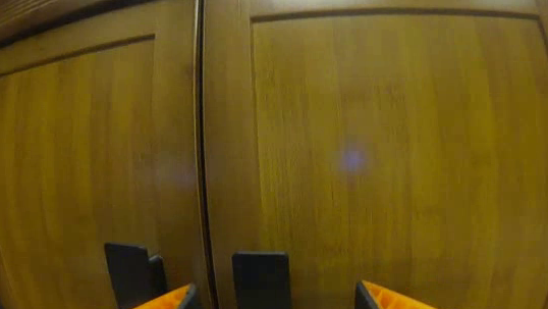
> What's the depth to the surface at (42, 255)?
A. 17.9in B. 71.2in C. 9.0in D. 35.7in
C
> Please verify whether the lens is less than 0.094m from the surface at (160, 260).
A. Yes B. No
B
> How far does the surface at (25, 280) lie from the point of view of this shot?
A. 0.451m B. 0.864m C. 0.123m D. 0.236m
D
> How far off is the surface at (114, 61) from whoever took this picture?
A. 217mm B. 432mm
A
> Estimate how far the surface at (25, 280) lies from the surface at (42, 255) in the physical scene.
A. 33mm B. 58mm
B
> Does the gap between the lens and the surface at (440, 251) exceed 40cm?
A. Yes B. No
B
